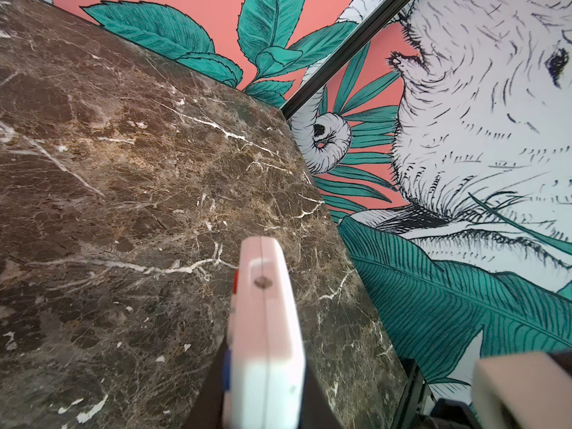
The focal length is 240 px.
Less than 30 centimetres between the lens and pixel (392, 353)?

Nope.

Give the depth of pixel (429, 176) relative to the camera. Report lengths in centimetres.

Around 59.4 centimetres.

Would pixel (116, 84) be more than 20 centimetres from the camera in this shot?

Yep.

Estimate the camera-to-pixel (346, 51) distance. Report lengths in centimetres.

It's about 66.6 centimetres away.

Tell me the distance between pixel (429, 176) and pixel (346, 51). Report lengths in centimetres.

It comes to 37.8 centimetres.

